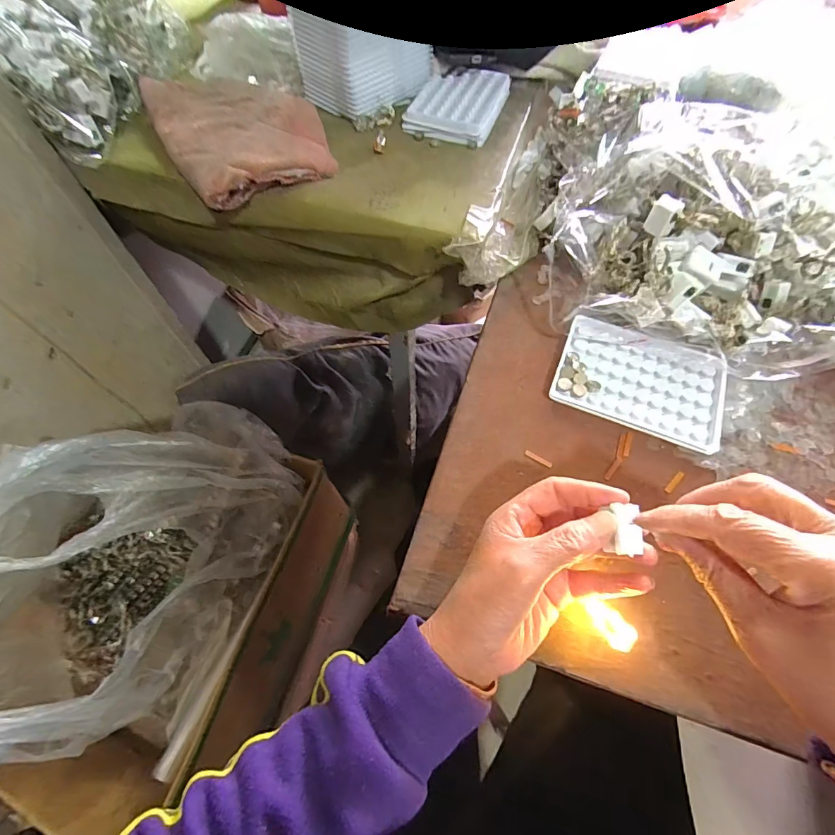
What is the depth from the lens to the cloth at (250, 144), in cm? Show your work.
Edge pixels: (139, 81), (337, 169)
Actual size across the line of sight ≈ 22.5 cm
Size in the image = √((337 − 139)² + (169 − 81)²) = 217 px
Focal length ≈ 430 px
Depth = focal length × actual size ÷ size in the image = 430 × 22.5 ÷ 217 = 44.6 cm
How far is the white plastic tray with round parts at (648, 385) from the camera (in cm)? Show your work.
Edge pixels: (561, 355), (724, 409)
Actual size across the line of sight ≈ 14.4 cm
Size in the image = √((724 − 561)² + (409 − 355)²) = 172 px
Depth = focal length × actual size ÷ size in the image = 430 × 14.4 ÷ 172 = 36.0 cm
